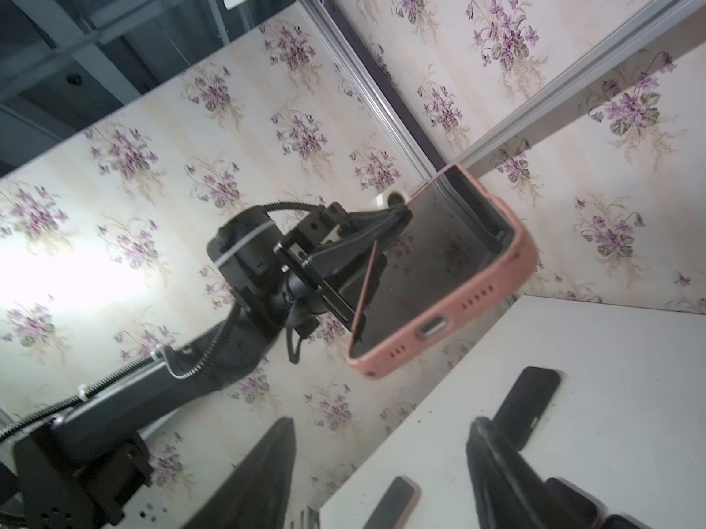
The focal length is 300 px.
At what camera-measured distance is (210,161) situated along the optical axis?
28.82 inches

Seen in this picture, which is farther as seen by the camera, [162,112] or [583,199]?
[162,112]

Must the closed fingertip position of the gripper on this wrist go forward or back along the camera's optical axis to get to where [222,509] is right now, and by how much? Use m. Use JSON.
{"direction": "back", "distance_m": 0.033}

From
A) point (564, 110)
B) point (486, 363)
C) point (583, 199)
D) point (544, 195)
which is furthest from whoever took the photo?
point (486, 363)

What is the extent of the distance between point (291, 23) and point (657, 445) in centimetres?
102.9

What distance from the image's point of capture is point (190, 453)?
2.317ft

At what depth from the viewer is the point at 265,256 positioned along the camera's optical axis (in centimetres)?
31.0

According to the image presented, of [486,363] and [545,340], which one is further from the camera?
[486,363]

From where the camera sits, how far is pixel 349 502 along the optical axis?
63.2cm

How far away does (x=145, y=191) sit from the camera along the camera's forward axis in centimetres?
70.8

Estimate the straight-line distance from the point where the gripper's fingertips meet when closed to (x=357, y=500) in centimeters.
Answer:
66.7

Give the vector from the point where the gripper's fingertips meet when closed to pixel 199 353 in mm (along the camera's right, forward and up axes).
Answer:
(-161, 223, -35)

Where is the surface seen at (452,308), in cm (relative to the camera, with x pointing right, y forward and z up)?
(3.0, 8.5, -1.2)

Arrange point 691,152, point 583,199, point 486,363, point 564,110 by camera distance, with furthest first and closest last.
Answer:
1. point 486,363
2. point 583,199
3. point 564,110
4. point 691,152

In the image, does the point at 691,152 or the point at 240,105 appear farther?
the point at 240,105

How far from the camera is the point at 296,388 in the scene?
29.48 inches

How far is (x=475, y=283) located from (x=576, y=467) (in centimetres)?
45.8

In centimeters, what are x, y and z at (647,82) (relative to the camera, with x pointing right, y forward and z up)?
(38.2, 35.0, 22.2)

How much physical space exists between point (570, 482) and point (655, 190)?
0.405 meters

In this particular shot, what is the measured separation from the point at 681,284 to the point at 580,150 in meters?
0.253

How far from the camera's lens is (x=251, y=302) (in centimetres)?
32.3

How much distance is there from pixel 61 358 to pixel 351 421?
0.634m

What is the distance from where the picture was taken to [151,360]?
0.356m

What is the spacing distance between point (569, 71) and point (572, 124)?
5.80 inches

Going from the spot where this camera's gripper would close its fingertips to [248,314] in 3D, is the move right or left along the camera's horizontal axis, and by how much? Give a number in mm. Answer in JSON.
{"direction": "left", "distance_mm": 112}

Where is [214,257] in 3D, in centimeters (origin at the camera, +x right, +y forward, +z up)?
(-14.2, 32.4, 0.7)

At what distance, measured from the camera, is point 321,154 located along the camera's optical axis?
0.775m
